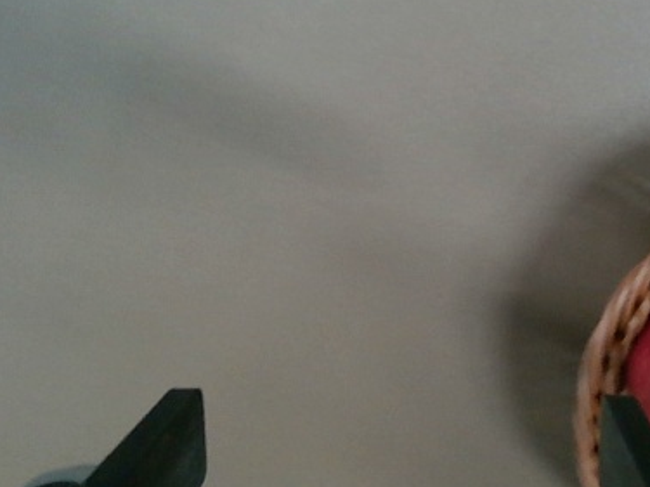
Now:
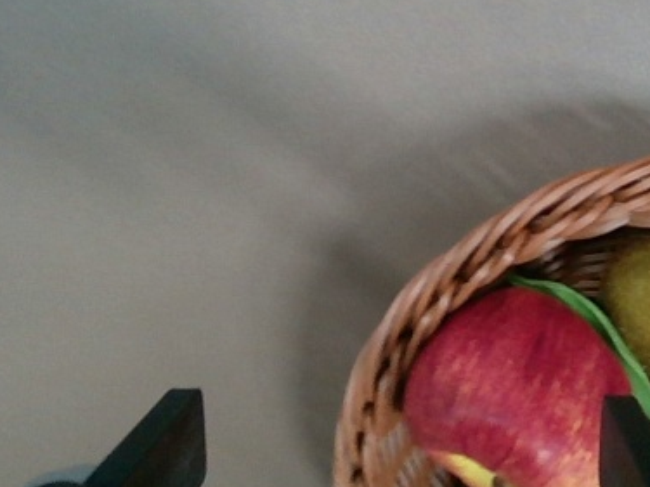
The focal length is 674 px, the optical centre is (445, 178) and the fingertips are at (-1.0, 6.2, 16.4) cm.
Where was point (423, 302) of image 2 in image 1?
[629, 308]
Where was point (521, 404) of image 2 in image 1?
out of view
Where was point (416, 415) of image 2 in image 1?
[648, 396]
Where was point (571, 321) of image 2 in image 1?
out of view
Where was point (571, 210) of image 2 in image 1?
out of view
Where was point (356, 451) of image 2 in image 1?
[592, 433]
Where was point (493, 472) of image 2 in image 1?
out of view
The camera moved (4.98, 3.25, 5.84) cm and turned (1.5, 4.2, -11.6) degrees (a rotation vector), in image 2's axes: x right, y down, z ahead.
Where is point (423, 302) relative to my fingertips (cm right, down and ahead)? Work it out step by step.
Match in image 1: (629, 308)
Lens distortion: small
Corrected for the turn = (629, 308) rotated by (-1.5, -4.2, 11.6) degrees = (547, 353)
Disparity in x = 547 - 423 = 124 px
Pixels from centre = 547 - 445 = 102 px
Depth = (focal length * move right - pixels from centre * move ahead) / disparity = (674 * 4.98 - 102 * 5.84) / 124 = (3356.52 - 595.68) / 124 = 2760.84 / 124 = 22.3 cm
Right of the camera = (x - centre x) * depth / focal length = (423 - 445) * 22.3 / 674 = -0.7 cm
Down from the camera = (y - centre y) * depth / focal length = (302 - 178) * 22.3 / 674 = 4.1 cm
From the fingertips = (right, down, depth) - fingertips = (-0.7, 4.1, 22.3) - (-1.0, 6.2, 16.4) = (0.3, -2.1, 5.9) cm
Would the fingertips close on that exact spot? no
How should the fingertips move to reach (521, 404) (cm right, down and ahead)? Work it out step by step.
Match in image 1: out of view, so can't triangulate
Estimated depth: about 19.7 cm
Right of the camera = (x - centre x) * depth / focal length = (521 - 445) * 19.7 / 674 = 2.2 cm
Down from the camera = (y - centre y) * depth / focal length = (404 - 178) * 19.7 / 674 = 6.6 cm
From the fingertips = (right, down, depth) - fingertips = (2.2, 6.6, 19.7) - (-1.0, 6.2, 16.4) = (3.2, 0.4, 3.3) cm
Would the fingertips close on that exact spot? no
